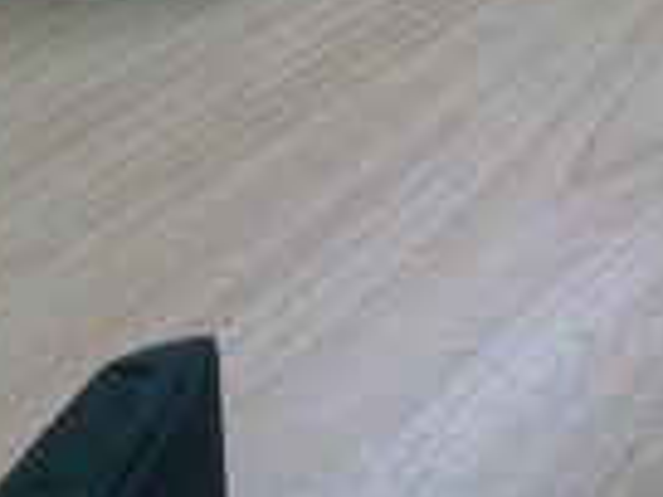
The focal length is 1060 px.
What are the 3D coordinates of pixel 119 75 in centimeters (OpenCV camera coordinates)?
(-3.9, -3.2, 20.8)

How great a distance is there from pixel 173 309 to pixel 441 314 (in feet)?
0.135

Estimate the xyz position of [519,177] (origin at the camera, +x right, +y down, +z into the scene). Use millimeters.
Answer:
(32, -12, 180)

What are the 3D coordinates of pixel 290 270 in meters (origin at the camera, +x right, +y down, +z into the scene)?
(-0.006, 0.004, 0.169)

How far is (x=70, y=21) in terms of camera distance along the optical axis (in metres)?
0.221

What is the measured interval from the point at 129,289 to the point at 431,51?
7.6 centimetres

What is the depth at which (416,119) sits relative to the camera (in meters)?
0.192

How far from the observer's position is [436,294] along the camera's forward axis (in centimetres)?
16.3

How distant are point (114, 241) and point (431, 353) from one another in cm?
5.7

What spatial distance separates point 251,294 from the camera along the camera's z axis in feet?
0.546

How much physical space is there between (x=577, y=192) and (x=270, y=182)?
0.170 feet

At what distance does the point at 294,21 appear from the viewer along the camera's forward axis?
0.707 ft

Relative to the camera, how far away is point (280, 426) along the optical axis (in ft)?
0.488

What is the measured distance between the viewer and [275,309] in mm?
164

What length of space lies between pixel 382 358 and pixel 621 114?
0.068m

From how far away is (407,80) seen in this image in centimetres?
20.0

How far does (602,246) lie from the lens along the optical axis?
167mm
